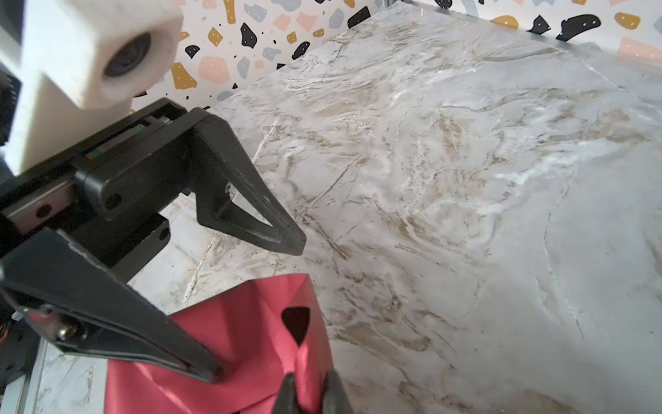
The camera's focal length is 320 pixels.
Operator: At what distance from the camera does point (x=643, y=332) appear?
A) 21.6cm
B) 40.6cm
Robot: A
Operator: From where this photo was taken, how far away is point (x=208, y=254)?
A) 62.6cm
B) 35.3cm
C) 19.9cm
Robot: B
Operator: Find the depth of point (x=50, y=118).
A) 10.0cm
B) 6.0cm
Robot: A
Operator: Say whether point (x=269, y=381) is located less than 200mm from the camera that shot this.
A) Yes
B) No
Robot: A
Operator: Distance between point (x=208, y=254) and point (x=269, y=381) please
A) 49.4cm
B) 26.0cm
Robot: B
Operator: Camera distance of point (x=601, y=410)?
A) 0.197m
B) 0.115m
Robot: A
